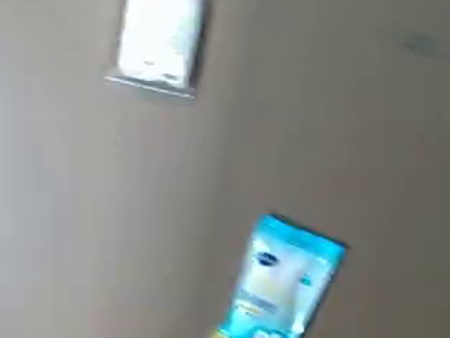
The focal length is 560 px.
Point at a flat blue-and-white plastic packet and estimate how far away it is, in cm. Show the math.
Pixel: (276, 302)
Edges: (236, 284), (312, 317)
Apparent size = sqrt((312 - 236)**2 + (317 - 284)**2) = 83 px
Real size ~ 9.1 cm
Distance from the camera = focal length * real size / apparent size = 560 * 9.1 / 83 = 61.4 cm
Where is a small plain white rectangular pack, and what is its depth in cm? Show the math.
Pixel: (160, 32)
Edges: (120, 25), (204, 43)
Apparent size = sqrt((204 - 120)**2 + (43 - 25)**2) = 86 px
Real size ~ 8.9 cm
Distance from the camera = focal length * real size / apparent size = 560 * 8.9 / 86 = 58.0 cm
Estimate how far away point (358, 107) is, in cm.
57.8
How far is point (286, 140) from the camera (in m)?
0.593
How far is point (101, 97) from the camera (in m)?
0.610
